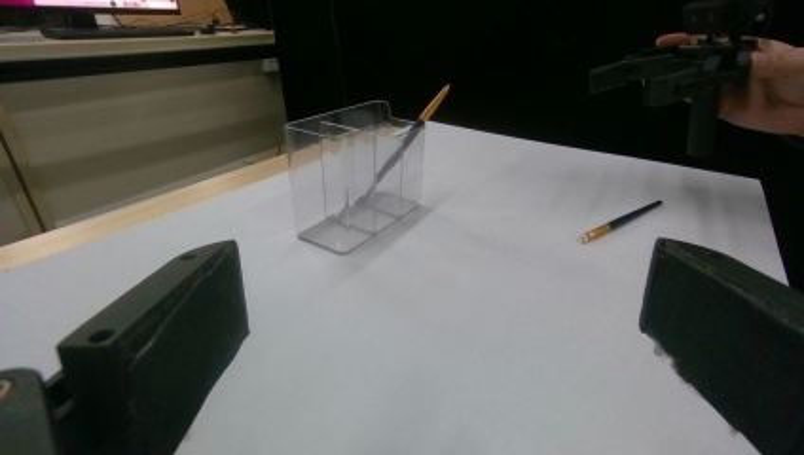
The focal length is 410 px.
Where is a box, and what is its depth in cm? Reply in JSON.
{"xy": [355, 148], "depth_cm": 31.2}
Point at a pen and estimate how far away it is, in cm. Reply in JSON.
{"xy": [590, 236], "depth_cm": 37.4}
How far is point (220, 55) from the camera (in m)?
1.25
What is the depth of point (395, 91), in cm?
136.5
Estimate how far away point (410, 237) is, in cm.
37.3
